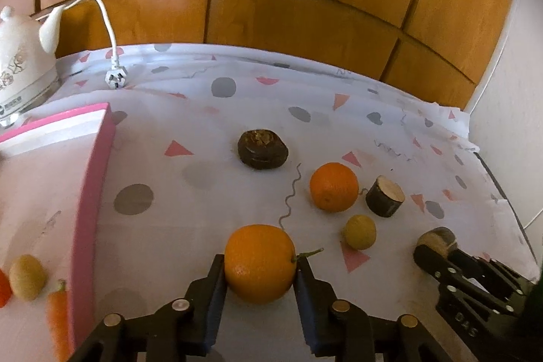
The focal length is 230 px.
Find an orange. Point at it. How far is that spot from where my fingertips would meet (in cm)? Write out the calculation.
Where the fingertips would meet: pixel (258, 259), depth ≈ 13.1 cm
Orange: pixel (333, 184), depth ≈ 16.3 cm
Ahead = object depth - fingertip depth = 16.3 - 13.1 = 3.2 cm
Right of the fingertips ≈ 5.4 cm
Down from the fingertips ≈ -4.6 cm
Total distance = √(ahead² + right² + down²) = √(3.2² + 5.4² + (-4.6)²) = 7.8 cm
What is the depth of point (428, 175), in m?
0.265
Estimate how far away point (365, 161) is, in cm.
24.5
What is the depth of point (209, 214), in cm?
15.6
